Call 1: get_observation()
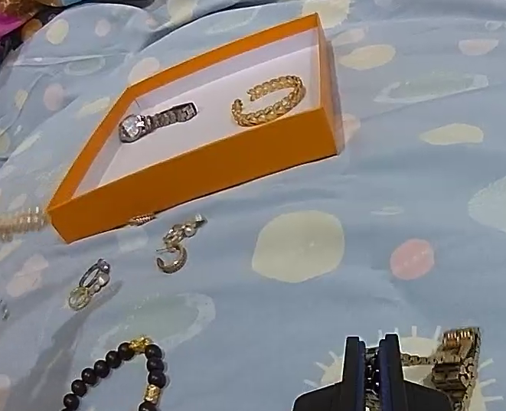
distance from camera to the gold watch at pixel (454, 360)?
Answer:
0.140m
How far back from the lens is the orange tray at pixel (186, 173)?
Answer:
0.283m
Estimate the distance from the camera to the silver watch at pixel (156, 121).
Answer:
0.424m
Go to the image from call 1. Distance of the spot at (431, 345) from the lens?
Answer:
0.154m
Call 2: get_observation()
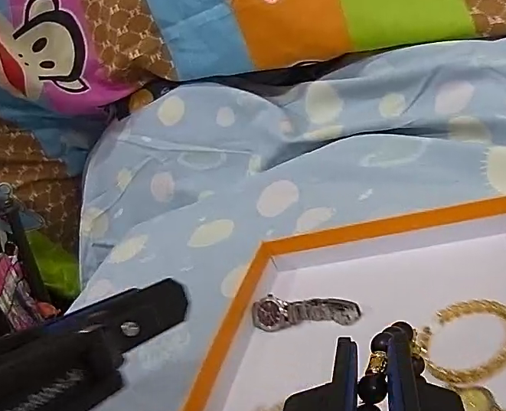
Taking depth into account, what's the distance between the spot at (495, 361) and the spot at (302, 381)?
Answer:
0.115m
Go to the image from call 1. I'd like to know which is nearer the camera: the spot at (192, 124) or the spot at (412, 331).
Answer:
the spot at (412, 331)
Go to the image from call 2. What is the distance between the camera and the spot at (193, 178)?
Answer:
0.667m
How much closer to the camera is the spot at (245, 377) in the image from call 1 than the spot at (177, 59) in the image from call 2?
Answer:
0.483m
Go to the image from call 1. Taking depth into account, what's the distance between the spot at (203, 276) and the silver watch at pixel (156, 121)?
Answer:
0.225m
